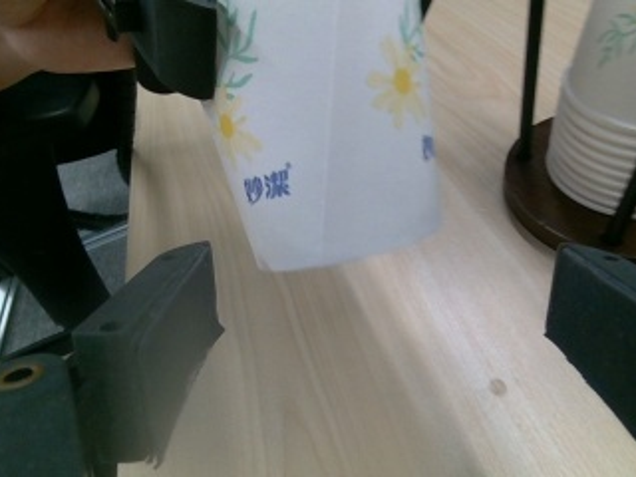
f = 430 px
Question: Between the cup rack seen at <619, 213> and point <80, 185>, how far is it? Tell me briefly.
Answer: Measured in 3D, the distance from point <80, 185> to the cup rack seen at <619, 213> is 169.7 centimetres.

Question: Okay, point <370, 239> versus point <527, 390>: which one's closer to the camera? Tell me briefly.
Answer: Weighing point <370, 239> against point <527, 390> for camera distance, the nearer is point <370, 239>.

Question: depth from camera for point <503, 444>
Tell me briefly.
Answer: Seen from the camera, point <503, 444> lies at a depth of 14.7 centimetres.

